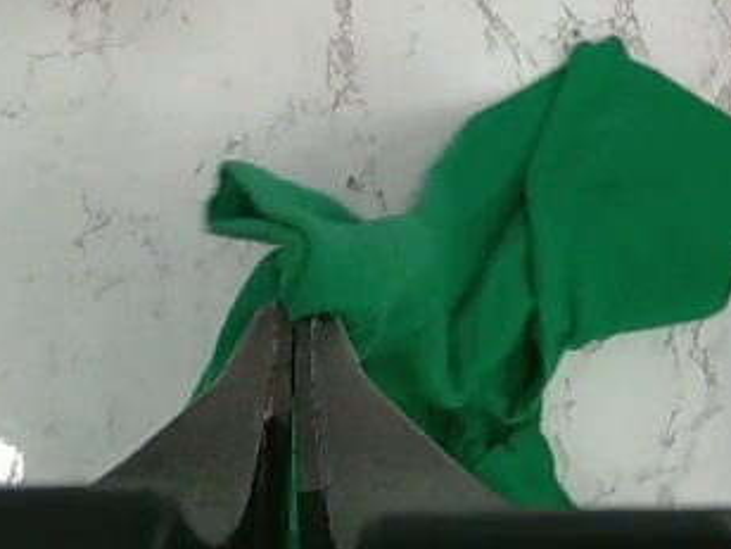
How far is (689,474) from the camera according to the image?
0.54 meters

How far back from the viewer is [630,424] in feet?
1.76

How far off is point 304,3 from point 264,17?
2.8 centimetres

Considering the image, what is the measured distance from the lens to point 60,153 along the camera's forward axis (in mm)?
484

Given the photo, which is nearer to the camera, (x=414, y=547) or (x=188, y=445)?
(x=414, y=547)

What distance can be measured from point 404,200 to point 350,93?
7.1cm

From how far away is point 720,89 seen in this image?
621mm

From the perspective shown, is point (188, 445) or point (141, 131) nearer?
point (188, 445)

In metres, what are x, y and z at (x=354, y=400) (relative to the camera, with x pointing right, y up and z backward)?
(-0.001, -0.013, -0.102)

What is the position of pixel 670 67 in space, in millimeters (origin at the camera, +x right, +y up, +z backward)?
(199, 136, -614)

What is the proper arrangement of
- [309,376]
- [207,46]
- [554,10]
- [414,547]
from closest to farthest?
[414,547], [309,376], [207,46], [554,10]

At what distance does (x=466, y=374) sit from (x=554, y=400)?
0.07 m

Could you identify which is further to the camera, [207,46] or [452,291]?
[207,46]

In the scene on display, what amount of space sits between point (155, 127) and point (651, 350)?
31.1cm

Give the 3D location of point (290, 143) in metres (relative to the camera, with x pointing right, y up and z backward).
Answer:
(-0.043, 0.074, -0.523)

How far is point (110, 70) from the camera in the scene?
504mm

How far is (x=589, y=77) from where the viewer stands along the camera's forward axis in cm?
57.2

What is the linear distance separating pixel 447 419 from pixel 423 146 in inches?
6.35

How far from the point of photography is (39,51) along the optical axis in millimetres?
495

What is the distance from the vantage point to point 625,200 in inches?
21.92

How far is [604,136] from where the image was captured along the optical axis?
56.5cm

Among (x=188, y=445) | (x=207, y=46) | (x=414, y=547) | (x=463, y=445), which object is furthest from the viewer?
(x=207, y=46)

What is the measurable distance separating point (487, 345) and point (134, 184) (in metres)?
0.20
